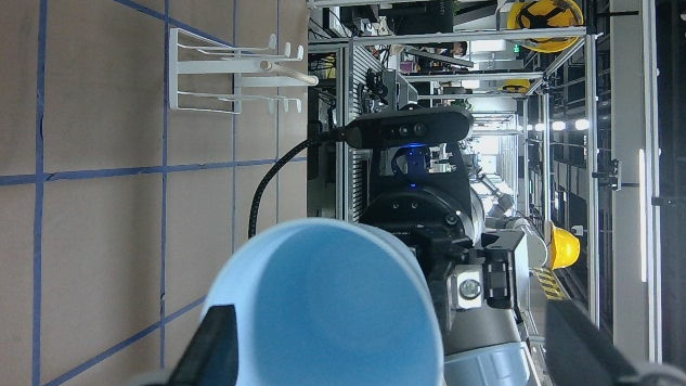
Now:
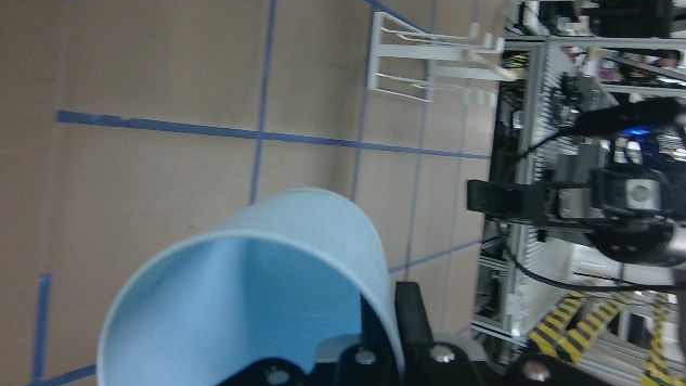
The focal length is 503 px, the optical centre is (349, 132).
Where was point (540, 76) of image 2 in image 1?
[348, 75]
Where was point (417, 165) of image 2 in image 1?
[233, 178]
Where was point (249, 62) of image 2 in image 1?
[17, 97]
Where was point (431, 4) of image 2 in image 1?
[231, 17]
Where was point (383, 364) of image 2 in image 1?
on the gripper
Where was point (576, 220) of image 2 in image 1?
moved
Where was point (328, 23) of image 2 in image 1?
[115, 45]
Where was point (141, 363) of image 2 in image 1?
out of view
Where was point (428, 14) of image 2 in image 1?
[229, 27]
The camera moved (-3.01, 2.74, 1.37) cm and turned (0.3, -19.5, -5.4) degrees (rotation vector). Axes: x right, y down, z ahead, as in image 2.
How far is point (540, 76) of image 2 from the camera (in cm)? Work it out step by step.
Match in image 1: (348, 75)
Lens distortion: small
Corrected for the turn = (348, 75) rotated by (-0.3, 19.5, 5.4) degrees = (531, 83)
Shift in x = 531 - 540 = -9 px, too small to triangulate
Estimated depth ≈ 195.5 cm
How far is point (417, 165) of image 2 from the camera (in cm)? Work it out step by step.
Match in image 1: (233, 178)
Lens distortion: small
Corrected for the turn = (233, 178) rotated by (-0.3, 19.5, 5.4) degrees = (402, 177)
Shift in x = 402 - 417 = -15 px
Pixels from centre = 402 - 349 = 53 px
Depth = (focal length · move right - pixels from centre · move ahead) / shift = (503 · (-3.01) - 53 · 1.37) / (-15) = (-1514.03 - 72.61) / (-15) = -1586.64 / (-15) = 105.8 cm
